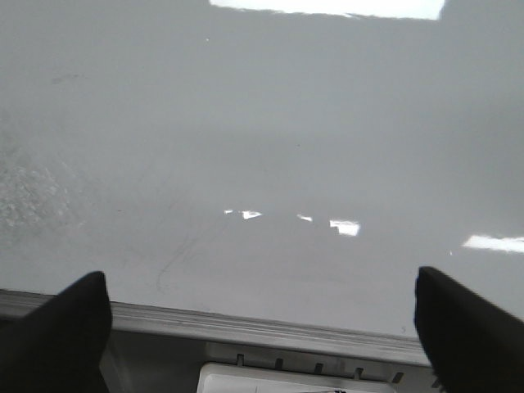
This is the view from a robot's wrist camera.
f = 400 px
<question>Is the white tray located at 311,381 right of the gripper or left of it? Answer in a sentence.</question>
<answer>With the gripper as reference, the white tray located at 311,381 sits to the right.</answer>
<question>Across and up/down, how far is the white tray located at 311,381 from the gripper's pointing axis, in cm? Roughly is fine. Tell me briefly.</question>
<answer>Shift 5 cm to the right and 26 cm down.</answer>
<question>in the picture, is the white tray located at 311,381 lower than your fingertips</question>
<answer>Yes.</answer>
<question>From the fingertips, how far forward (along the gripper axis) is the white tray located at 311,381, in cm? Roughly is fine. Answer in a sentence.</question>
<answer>The axial distance from the jaws to the white tray located at 311,381 is 22 cm.</answer>
